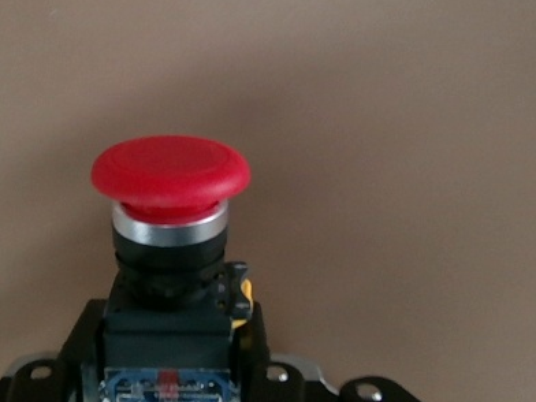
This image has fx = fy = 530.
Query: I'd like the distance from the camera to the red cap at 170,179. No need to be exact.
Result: 12 centimeters
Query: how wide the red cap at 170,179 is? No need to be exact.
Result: 4 centimeters
